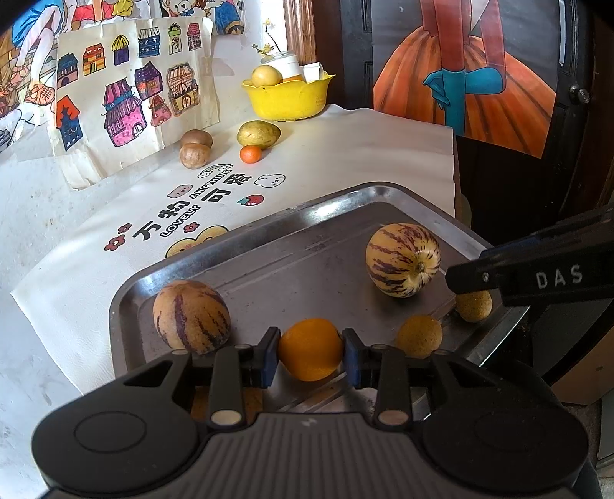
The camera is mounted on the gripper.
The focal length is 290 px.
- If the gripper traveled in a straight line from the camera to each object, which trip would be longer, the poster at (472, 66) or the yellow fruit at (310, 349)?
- The poster.
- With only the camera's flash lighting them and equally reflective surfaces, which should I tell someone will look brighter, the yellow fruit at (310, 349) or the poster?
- The yellow fruit.
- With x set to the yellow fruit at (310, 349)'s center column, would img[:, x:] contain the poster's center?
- Yes.
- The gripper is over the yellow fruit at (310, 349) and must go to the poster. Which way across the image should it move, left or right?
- Right.
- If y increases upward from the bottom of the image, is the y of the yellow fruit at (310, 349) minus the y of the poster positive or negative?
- Negative.
